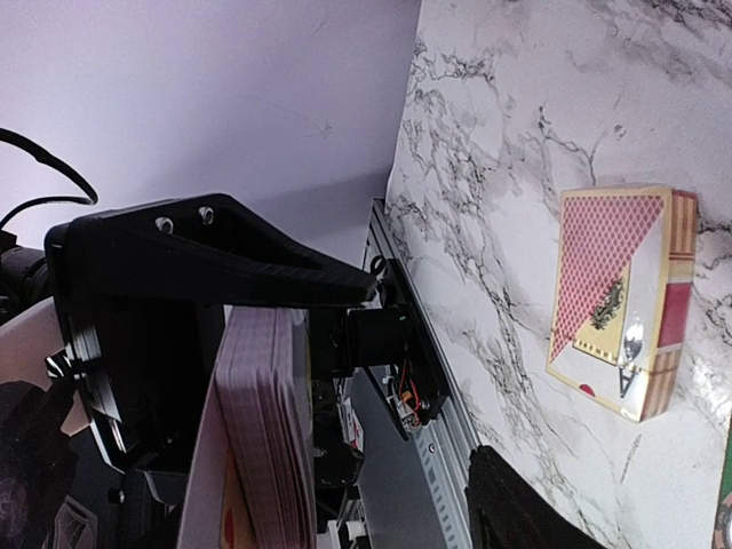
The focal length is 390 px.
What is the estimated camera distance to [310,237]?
1.978 feet

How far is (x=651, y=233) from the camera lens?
11.7cm

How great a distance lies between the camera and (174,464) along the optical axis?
119 mm

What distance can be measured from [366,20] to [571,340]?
0.42m

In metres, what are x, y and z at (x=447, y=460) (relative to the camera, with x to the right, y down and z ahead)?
(0.085, 0.176, 0.333)

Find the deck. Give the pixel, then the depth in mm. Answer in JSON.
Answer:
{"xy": [257, 447], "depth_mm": 69}

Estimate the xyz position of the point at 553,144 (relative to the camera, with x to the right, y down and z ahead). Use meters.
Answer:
(0.111, -0.072, 0.196)

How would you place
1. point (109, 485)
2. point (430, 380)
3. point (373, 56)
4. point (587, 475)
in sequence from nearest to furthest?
1. point (587, 475)
2. point (430, 380)
3. point (373, 56)
4. point (109, 485)

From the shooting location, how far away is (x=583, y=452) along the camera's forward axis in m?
0.17

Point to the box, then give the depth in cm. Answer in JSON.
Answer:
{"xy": [623, 297], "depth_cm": 13.1}

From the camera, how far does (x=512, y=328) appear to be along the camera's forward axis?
0.24 metres

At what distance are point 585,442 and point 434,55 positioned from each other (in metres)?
0.35

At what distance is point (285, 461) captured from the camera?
0.227ft

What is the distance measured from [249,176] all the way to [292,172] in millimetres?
58

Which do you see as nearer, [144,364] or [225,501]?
[225,501]

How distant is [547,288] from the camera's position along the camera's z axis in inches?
8.20

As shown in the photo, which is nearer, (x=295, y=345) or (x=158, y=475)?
(x=295, y=345)

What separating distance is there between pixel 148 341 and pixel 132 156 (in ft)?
1.43

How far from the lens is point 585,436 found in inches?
6.70
